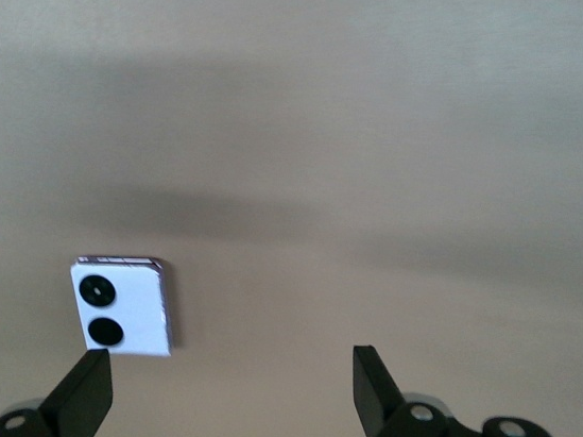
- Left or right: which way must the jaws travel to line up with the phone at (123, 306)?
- Left.
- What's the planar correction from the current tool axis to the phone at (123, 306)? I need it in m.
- 0.096 metres left and 0.040 metres down.
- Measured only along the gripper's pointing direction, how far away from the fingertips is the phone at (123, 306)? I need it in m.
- 0.160 metres.
